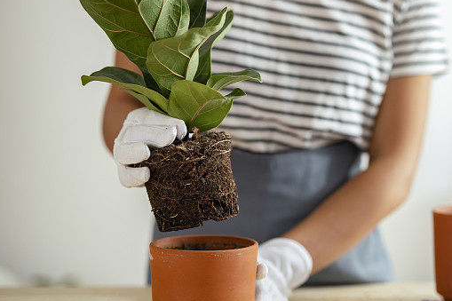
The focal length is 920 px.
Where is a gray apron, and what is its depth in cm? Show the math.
Location: (294, 201)
Edges: (233, 174), (392, 266)
Apparent span = √((392 − 233)² + (266 − 174)²) = 184 px
Real span ≈ 28.4 cm
Distance = focal length × real span ÷ apparent span = 920 × 28.4 ÷ 184 = 142.0 cm
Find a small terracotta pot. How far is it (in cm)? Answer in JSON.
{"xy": [203, 288], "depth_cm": 101.5}
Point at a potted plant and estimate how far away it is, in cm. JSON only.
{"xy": [170, 75], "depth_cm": 100.1}
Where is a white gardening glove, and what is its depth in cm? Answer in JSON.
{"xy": [279, 284], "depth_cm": 116.5}
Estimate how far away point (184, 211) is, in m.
1.02
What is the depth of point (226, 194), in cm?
103.7
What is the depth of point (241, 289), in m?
1.04
